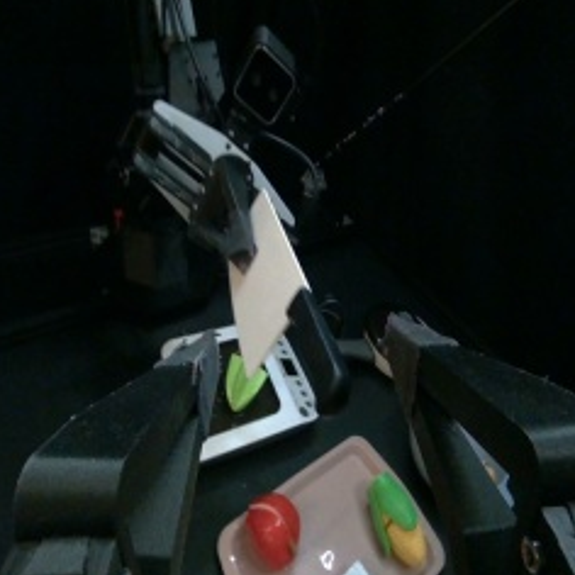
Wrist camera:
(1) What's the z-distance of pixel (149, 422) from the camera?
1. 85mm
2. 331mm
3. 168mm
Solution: 1. 85mm
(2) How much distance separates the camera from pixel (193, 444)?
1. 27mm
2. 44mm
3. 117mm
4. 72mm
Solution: 3. 117mm
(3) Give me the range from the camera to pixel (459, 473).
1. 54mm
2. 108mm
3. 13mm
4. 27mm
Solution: 2. 108mm
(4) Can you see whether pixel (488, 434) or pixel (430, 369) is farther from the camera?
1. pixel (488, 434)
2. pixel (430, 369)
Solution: 2. pixel (430, 369)
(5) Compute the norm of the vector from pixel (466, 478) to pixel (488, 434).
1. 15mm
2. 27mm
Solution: 2. 27mm
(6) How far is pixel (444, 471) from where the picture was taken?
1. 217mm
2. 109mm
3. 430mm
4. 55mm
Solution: 2. 109mm
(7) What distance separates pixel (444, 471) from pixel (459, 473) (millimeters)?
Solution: 4mm.
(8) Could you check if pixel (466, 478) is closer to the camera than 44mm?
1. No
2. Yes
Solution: 1. No
